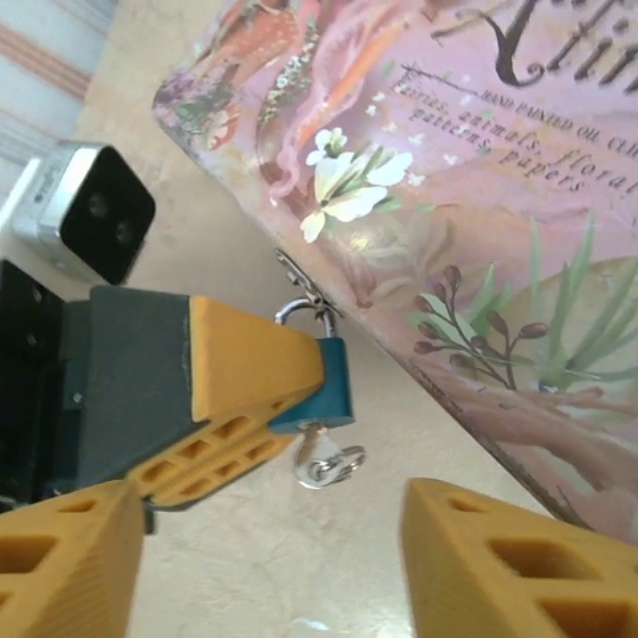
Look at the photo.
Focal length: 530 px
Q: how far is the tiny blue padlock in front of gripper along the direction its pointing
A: 2.0 inches
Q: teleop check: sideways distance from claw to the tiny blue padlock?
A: 0.6 inches right
